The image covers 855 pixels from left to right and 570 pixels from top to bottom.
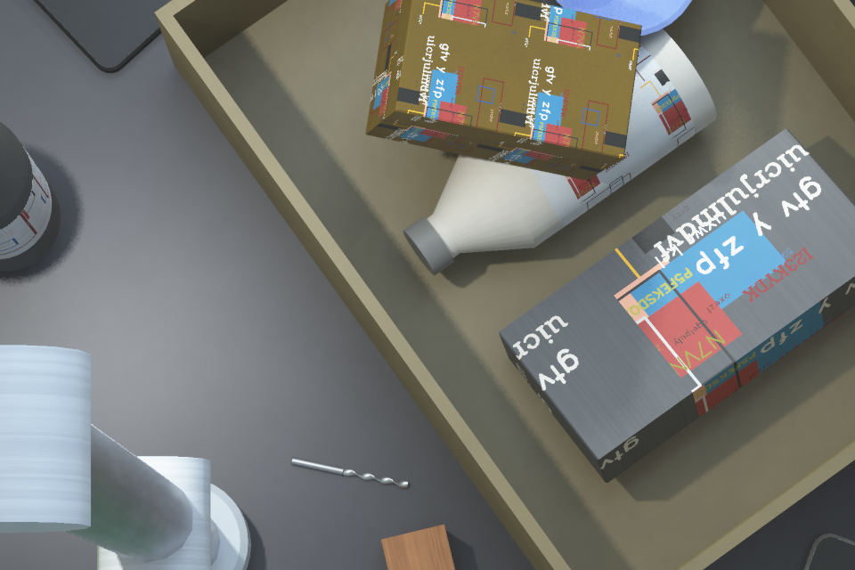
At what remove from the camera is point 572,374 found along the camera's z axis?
149.4 centimetres

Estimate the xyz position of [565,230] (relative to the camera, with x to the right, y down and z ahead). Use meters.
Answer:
(0.077, -0.031, 1.556)

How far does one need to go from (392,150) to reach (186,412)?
0.611 feet

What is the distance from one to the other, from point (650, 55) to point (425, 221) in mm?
151

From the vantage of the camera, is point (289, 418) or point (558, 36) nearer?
point (558, 36)

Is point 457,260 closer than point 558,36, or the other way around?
point 558,36

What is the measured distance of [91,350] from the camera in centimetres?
154.8

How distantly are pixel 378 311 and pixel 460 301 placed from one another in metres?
0.127

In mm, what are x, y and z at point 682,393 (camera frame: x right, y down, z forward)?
(135, 57, 1478)

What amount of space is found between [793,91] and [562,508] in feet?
0.884

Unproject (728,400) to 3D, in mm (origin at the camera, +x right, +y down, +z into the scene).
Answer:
(166, 64, 1542)

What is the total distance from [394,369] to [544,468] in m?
0.100

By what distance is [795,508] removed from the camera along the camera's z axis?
5.039ft

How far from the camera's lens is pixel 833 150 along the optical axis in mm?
1564

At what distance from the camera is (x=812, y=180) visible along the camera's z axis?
4.969ft

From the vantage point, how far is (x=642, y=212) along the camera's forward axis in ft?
5.112

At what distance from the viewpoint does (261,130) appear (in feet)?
5.133

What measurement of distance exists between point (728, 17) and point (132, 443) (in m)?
0.412

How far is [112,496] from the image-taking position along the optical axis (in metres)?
1.063

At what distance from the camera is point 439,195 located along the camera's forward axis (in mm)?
1559
